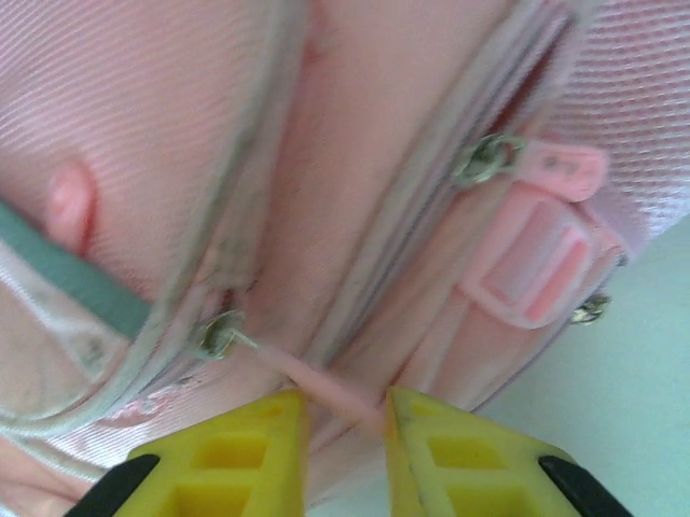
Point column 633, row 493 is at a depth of 6.6 in.
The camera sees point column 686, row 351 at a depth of 6.5 in.
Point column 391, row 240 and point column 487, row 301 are 1.0 in apart.
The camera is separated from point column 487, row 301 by 3.7 in.
